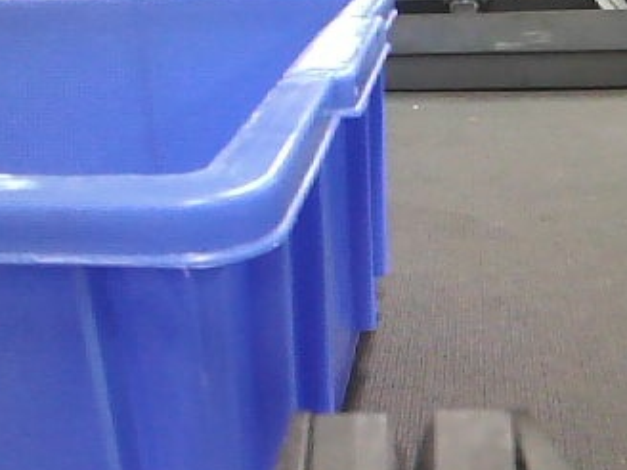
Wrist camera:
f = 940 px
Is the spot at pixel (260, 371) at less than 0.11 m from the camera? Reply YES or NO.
NO
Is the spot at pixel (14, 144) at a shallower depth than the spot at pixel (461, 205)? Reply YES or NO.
YES
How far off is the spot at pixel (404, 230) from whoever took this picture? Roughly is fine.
approximately 0.65 m
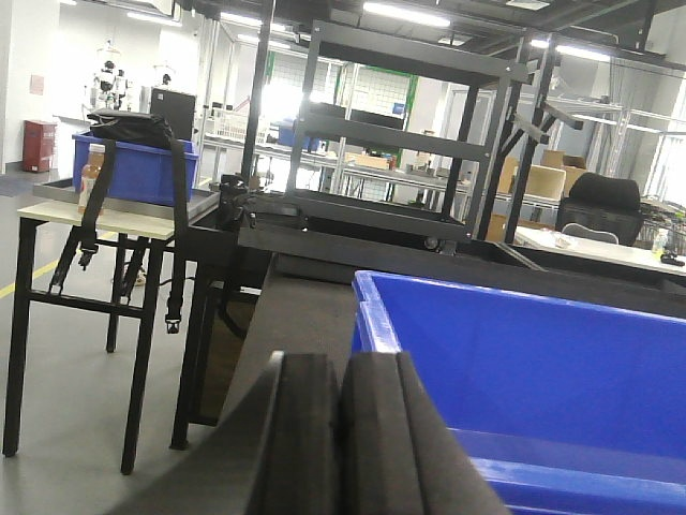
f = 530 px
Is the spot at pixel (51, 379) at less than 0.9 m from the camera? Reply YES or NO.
NO
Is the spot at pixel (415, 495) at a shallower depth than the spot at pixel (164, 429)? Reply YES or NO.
YES
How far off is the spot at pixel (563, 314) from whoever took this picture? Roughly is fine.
approximately 0.59 m
